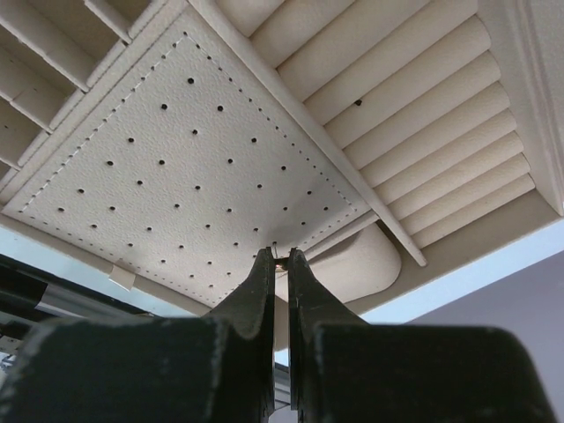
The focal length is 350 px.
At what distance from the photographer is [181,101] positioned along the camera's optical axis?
0.344 ft

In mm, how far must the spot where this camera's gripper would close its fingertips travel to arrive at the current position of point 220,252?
28

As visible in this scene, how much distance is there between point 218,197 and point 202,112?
0.116 feet

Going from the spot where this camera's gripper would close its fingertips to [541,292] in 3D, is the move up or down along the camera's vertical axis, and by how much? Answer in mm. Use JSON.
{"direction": "down", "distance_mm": 69}

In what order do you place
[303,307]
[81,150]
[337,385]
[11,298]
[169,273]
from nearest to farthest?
[337,385]
[303,307]
[81,150]
[169,273]
[11,298]

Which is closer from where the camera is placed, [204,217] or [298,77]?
[298,77]

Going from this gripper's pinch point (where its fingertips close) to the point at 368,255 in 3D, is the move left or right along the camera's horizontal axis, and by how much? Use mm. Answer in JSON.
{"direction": "right", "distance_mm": 40}

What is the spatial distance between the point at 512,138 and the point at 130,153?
0.144 m

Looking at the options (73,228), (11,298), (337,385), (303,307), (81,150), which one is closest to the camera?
(337,385)

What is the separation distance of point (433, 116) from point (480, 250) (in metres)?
0.074

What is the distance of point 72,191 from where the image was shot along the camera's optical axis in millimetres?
119

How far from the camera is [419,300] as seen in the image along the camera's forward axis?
0.355 m

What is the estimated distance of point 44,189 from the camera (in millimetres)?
116

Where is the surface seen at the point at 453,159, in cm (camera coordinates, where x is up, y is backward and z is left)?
(2.2, -14.1, -6.9)

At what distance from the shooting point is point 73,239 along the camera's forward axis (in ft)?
0.435

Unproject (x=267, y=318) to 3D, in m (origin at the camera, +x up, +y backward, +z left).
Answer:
(-0.023, -0.076, 0.004)

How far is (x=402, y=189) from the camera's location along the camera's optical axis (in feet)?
0.489

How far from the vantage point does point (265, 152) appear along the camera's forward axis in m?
0.122

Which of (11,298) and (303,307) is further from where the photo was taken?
(11,298)

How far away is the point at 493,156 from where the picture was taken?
0.465 feet

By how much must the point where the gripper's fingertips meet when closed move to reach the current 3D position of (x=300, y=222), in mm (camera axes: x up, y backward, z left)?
(13, 2, -7)

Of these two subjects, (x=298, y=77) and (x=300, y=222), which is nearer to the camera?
(x=298, y=77)

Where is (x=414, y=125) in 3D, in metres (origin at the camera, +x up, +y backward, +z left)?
(0.033, -0.128, -0.048)

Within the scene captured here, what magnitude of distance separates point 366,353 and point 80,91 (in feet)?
0.350

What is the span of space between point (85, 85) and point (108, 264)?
0.250 feet

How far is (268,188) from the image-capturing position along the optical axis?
0.437 feet

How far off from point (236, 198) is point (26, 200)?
0.072m
